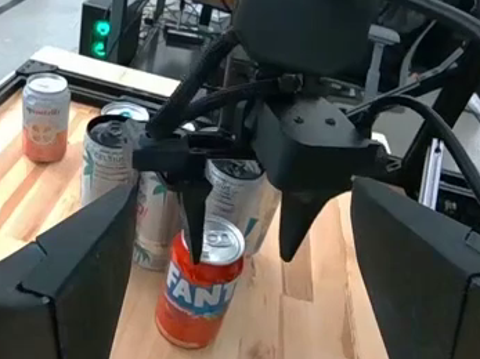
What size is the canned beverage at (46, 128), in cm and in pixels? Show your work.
Real span ≈ 12.8 cm
Opposite edges: (46, 73), (46, 160)
Span in pixels = 160 − 73 = 87 px
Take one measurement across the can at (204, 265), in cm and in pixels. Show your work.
Real span ≈ 12.7 cm
Opposite edges: (178, 344), (220, 218)
Span in pixels = √((220 − 178)² + (344 − 218)²) = 133 px
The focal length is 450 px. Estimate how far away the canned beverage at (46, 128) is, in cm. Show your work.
Distance from the camera = focal length × real span / span in pixels = 450 × 12.8 / 87 = 66.2 cm
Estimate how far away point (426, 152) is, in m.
0.768
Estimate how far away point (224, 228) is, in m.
0.395
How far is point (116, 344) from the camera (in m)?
0.414
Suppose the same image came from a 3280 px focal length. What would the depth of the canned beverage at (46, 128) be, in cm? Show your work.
Distance from the camera = focal length × real span / span in pixels = 3280 × 12.8 / 87 = 482.6 cm
